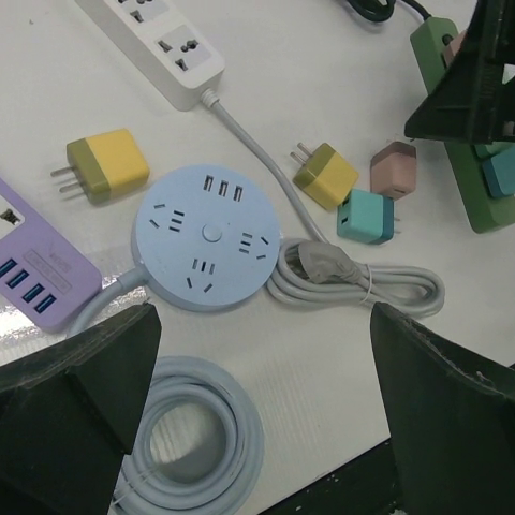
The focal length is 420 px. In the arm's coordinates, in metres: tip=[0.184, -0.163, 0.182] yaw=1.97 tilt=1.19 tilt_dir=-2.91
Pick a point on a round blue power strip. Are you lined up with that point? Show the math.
Round blue power strip: pixel (206, 225)
Where the gripper would land if it went straight down: (180, 340)
Offset right in the image ~ 0.008 m
Offset up in the image ~ 0.079 m
Image right, in the arm's axes = (cos(yaw), sin(yaw)) = (cos(1.97), sin(1.97)) = (-0.389, 0.921)
Image up, in the arm's axes = (-sin(yaw), cos(yaw)) = (-0.921, -0.389)
Move = offset right * image right + offset up * image up = 0.008 * (-0.389, 0.921) + 0.079 * (-0.921, -0.389) = (-0.076, -0.023) m
Goal = tip + move = (0.184, -0.163) + (-0.076, -0.023) = (0.108, -0.186) m
Length of the move = sqrt((-0.076)**2 + (-0.023)**2) = 0.079 m
Lined up (within 0.02 m)? 0.079 >= 0.02, so no
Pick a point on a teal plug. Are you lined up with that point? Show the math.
Teal plug: pixel (366, 214)
Where the gripper would land if it went straight down: (180, 340)
Offset right in the image ~ 0.150 m
Offset up in the image ~ 0.113 m
Image right, in the arm's axes = (cos(yaw), sin(yaw)) = (cos(1.97), sin(1.97)) = (-0.389, 0.921)
Image up, in the arm's axes = (-sin(yaw), cos(yaw)) = (-0.921, -0.389)
Move = offset right * image right + offset up * image up = 0.150 * (-0.389, 0.921) + 0.113 * (-0.921, -0.389) = (-0.162, 0.094) m
Goal = tip + move = (0.184, -0.163) + (-0.162, 0.094) = (0.022, -0.069) m
Length of the move = sqrt((-0.162)**2 + 0.094**2) = 0.187 m
Lined up (within 0.02 m)? 0.187 >= 0.02, so no
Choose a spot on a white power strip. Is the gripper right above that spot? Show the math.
White power strip: pixel (155, 34)
Where the gripper would land if it went straight down: (180, 340)
Offset right in the image ~ -0.041 m
Offset up in the image ~ 0.229 m
Image right, in the arm's axes = (cos(yaw), sin(yaw)) = (cos(1.97), sin(1.97)) = (-0.389, 0.921)
Image up, in the arm's axes = (-sin(yaw), cos(yaw)) = (-0.921, -0.389)
Move = offset right * image right + offset up * image up = -0.041 * (-0.389, 0.921) + 0.229 * (-0.921, -0.389) = (-0.195, -0.127) m
Goal = tip + move = (0.184, -0.163) + (-0.195, -0.127) = (-0.011, -0.290) m
Length of the move = sqrt((-0.195)**2 + (-0.127)**2) = 0.233 m
Lined up (within 0.02 m)? 0.233 >= 0.02, so no
